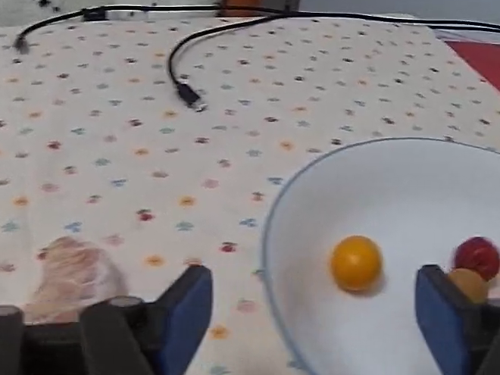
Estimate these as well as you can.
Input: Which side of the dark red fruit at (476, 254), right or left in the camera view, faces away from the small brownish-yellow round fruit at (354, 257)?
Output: right
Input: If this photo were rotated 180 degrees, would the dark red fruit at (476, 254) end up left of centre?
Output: yes
